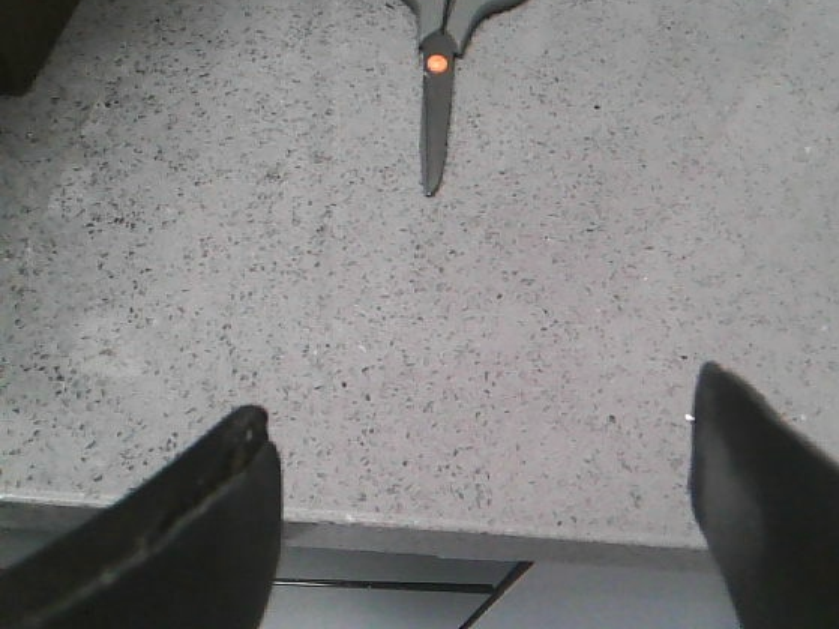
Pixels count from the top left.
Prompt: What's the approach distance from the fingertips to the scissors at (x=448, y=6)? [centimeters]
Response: 33 cm.

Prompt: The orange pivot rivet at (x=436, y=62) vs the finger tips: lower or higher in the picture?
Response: Higher.

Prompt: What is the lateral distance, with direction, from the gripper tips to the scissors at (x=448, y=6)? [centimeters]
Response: 2 cm to the left.

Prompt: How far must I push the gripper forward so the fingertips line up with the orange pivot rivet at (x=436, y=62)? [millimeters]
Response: 290 mm.

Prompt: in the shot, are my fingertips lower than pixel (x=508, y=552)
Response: No.

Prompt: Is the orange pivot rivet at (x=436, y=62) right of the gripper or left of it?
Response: Left.

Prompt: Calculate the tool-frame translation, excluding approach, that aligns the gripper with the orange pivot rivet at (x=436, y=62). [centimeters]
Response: 3 cm to the left; 3 cm up.

